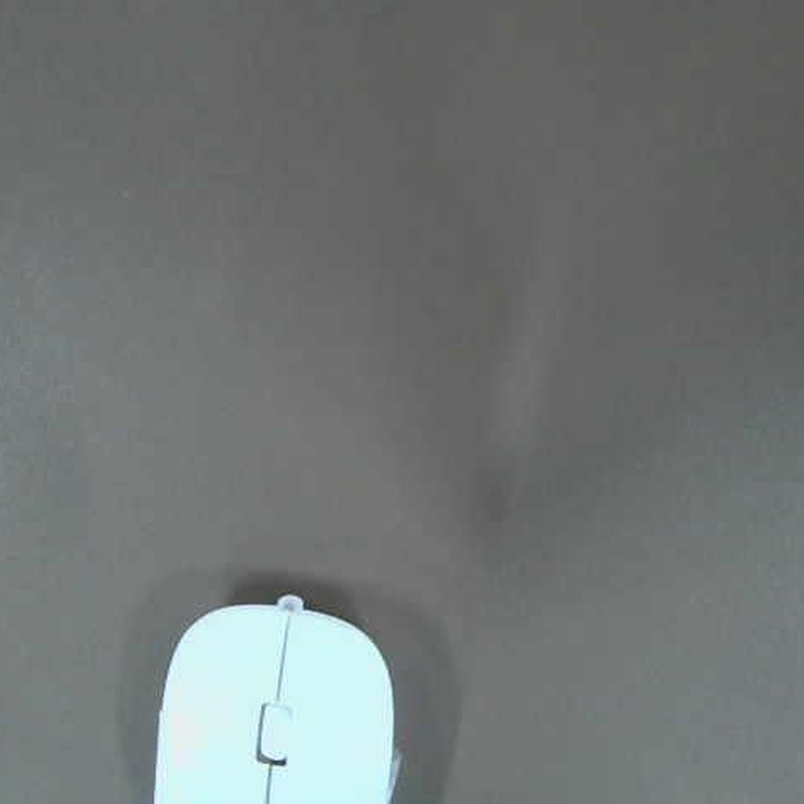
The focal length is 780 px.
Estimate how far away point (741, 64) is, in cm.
14.5
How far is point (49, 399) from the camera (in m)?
0.18
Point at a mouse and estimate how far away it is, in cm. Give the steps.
Location: (278, 711)
Opposite edges: (163, 699), (392, 699)
Apparent size = 392 − 163 = 229 px
Real size ≈ 5.6 cm
Depth = focal length × real size / apparent size = 780 × 5.6 / 229 = 19.1 cm
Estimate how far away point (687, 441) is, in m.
0.17
